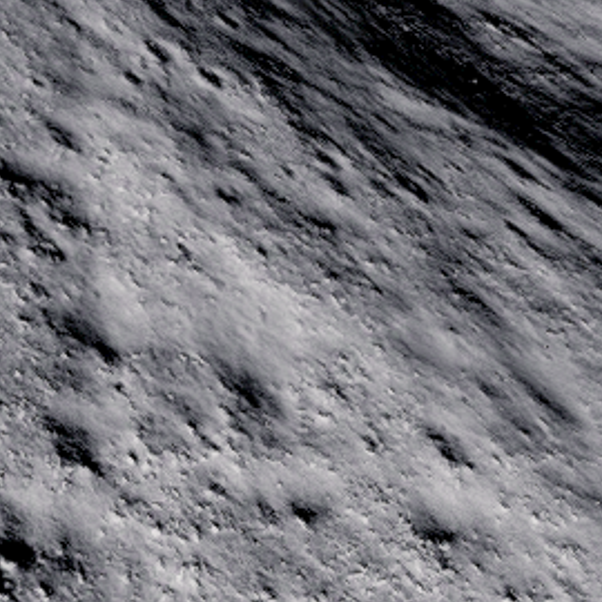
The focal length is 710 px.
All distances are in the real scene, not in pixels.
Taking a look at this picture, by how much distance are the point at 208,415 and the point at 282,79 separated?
6895 mm

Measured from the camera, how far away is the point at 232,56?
1178 cm

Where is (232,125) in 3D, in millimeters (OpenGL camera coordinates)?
(-1044, 2673, -10520)

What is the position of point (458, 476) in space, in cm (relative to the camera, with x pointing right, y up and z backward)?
(161, -179, -828)

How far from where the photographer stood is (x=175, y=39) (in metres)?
11.3

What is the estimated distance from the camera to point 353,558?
717 cm

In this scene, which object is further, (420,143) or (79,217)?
(420,143)

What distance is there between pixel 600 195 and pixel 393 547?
9.50 metres

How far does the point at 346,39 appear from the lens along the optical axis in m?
14.6

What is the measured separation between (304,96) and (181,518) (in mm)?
7707

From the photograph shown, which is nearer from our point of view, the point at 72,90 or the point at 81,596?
the point at 81,596

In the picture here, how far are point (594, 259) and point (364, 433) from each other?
636 centimetres

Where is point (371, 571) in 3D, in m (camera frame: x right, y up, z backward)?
(0.59, -2.42, -7.17)

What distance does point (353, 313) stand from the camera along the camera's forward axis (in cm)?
911

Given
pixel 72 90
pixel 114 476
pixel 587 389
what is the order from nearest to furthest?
pixel 114 476 → pixel 72 90 → pixel 587 389

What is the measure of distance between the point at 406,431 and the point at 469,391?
1238mm

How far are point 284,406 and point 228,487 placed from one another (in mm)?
1141

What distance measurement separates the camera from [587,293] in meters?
11.7

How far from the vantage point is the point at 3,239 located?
7.36 meters

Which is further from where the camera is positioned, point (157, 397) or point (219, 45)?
point (219, 45)

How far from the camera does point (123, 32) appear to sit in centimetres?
1075

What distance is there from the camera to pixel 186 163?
31.1ft

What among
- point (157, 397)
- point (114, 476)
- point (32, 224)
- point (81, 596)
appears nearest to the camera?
point (81, 596)
